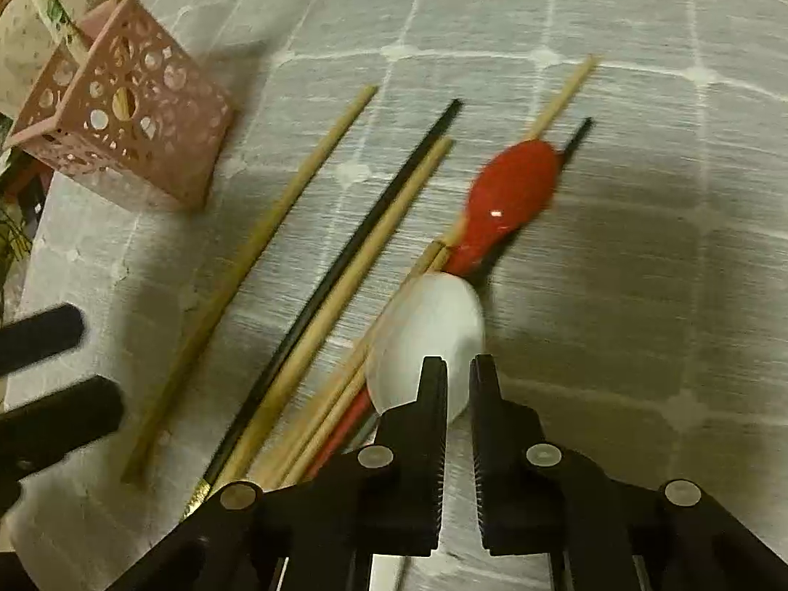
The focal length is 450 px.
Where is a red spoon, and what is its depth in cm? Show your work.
Position in the image: (508, 196)
Endpoints: (451, 246), (556, 149)
Size in the image = √((556 - 451)² + (246 - 149)²) = 143 px
Real size ≈ 5.4 cm
Depth = focal length × real size / size in the image = 450 × 5.4 / 143 = 17.0 cm
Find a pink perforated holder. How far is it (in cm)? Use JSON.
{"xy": [123, 123], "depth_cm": 14.5}
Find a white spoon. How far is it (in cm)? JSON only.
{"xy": [428, 334], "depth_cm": 14.4}
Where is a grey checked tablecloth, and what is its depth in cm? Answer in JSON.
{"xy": [675, 107], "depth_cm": 16.4}
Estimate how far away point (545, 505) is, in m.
0.07
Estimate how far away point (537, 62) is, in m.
0.18
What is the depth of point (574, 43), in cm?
18.4
